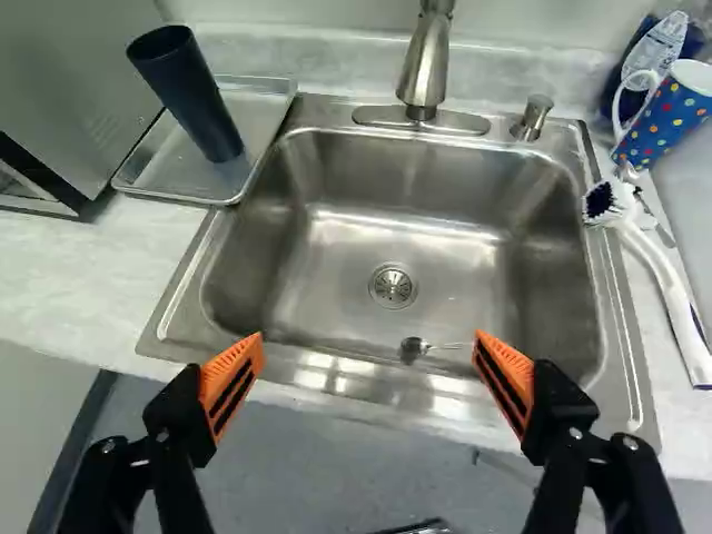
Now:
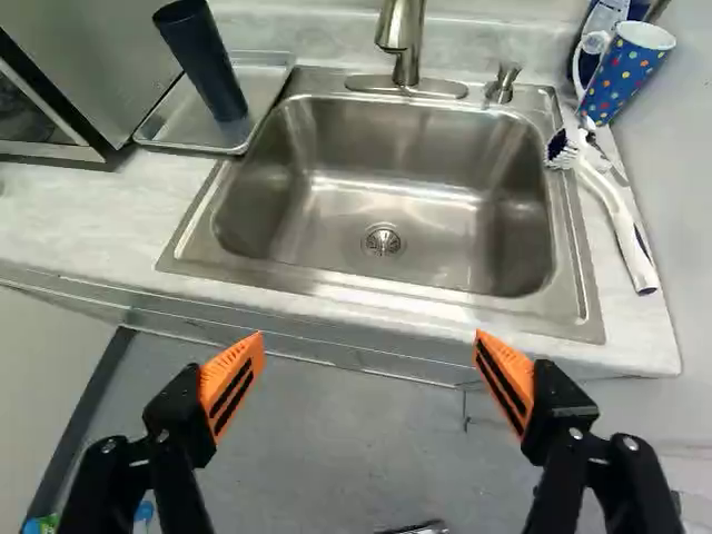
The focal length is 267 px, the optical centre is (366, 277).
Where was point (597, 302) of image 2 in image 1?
[651, 399]
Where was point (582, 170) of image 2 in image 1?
[627, 231]
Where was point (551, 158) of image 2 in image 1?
[592, 216]
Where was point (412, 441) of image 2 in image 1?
[418, 476]
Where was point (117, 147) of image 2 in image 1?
[92, 197]
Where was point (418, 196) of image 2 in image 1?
[432, 233]
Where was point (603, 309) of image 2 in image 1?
[657, 408]
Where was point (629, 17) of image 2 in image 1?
[681, 54]
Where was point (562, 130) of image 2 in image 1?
[605, 184]
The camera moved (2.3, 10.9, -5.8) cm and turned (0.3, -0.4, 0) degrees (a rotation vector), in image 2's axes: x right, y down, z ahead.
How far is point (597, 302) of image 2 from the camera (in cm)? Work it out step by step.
Same point in image 1: (651, 399)
Lens distortion: too large to triangulate
Depth by eye ≈ 35.4 cm
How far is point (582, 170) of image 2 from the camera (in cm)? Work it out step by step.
Same point in image 1: (627, 231)
Lens distortion: small
With the camera's turn undone = (627, 231) rotated by (-0.3, 0.4, 0) degrees = (630, 232)
Disparity in y = 232 - 170 = 62 px
Pixels from centre = 232 - 277 = -45 px
Depth = (focal length × move down - pixels from centre × move ahead) / disparity = (267 × 10.9 - (-45) × (-5.8)) / 62 = (2910.3 - 261) / 62 = 2649.3 / 62 = 42.7 cm
